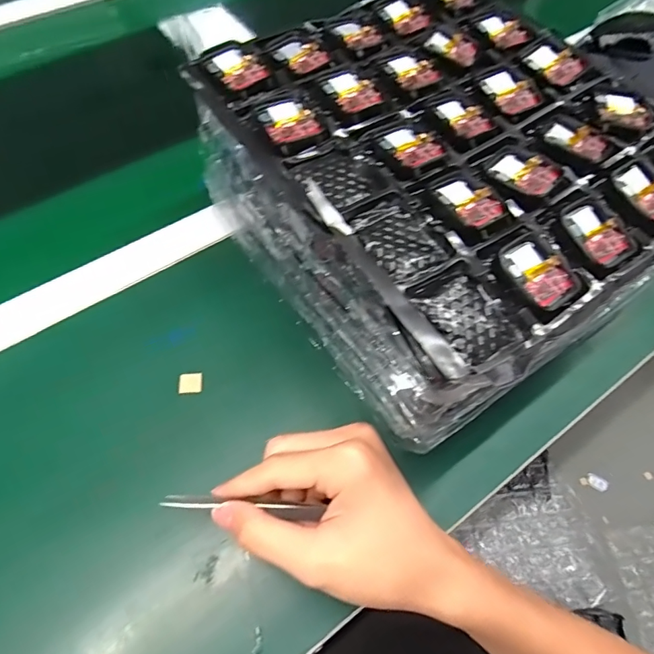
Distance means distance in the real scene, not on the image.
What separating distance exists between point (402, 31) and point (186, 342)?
30.4cm

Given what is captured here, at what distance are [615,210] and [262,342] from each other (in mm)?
266

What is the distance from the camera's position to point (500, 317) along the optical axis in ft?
0.810

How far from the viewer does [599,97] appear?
1.049 feet

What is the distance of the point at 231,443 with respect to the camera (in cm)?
39.5

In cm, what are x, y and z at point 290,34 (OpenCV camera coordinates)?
(-2.7, -21.5, 34.5)

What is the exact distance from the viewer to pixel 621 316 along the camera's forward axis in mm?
486

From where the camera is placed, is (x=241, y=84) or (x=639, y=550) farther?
(x=639, y=550)

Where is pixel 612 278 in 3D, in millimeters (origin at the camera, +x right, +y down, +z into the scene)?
(156, -27, 256)

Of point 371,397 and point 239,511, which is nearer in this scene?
point 239,511

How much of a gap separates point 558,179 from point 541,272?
0.070 meters

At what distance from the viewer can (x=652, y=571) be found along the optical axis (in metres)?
0.921

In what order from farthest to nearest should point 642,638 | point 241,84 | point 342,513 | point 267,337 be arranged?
point 642,638, point 267,337, point 241,84, point 342,513

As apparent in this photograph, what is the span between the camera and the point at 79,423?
1.238 feet

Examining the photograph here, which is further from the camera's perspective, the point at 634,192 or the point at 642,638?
the point at 642,638

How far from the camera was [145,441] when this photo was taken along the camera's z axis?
0.390m

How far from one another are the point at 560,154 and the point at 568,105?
6.1 cm

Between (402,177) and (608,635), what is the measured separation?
332 millimetres

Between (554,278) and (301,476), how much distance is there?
17.6 centimetres

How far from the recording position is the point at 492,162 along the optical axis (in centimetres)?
29.2

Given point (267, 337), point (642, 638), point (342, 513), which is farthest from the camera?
point (642, 638)

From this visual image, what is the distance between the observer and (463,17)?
36.4 centimetres

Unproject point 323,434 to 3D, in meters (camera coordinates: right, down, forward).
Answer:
(-0.002, 0.063, 0.277)
